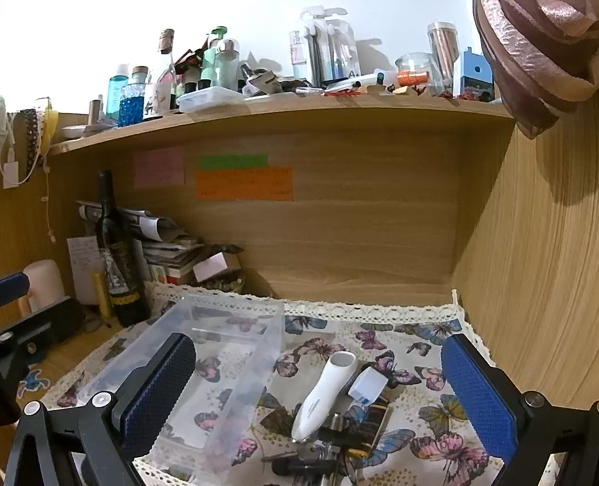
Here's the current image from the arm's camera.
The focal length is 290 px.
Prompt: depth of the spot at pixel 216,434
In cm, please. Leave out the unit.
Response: 19.4

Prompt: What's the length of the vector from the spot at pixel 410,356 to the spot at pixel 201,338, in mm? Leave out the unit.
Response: 333

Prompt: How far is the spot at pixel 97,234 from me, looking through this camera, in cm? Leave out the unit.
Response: 44.3

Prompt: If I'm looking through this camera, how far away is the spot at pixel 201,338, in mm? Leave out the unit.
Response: 445

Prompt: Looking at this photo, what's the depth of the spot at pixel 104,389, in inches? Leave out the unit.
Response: 9.3

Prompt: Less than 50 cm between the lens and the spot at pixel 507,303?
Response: yep

